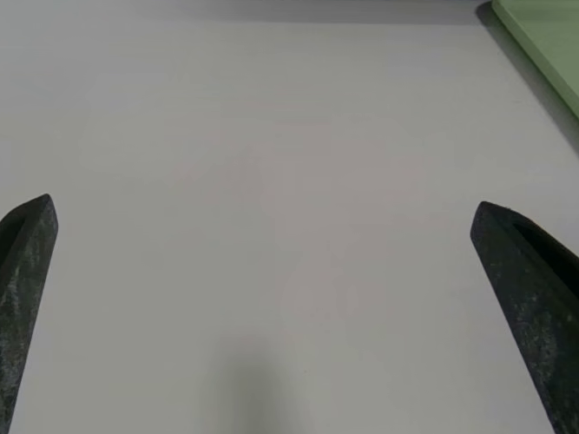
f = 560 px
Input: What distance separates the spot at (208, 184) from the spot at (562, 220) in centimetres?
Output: About 16.5cm
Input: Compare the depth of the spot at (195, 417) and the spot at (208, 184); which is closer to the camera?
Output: The spot at (195, 417)
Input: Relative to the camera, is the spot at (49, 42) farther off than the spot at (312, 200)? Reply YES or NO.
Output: YES
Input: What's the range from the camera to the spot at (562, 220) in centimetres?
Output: About 27.5cm
